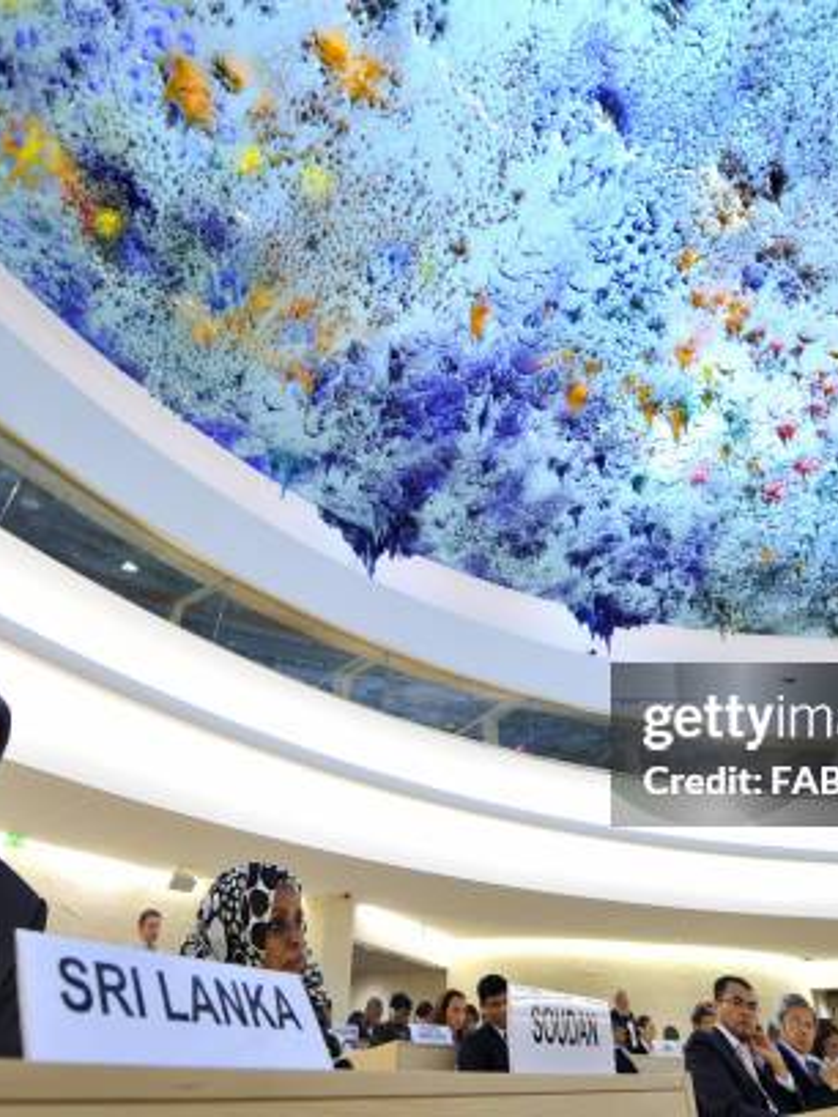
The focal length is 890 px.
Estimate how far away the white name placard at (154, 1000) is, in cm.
83.2
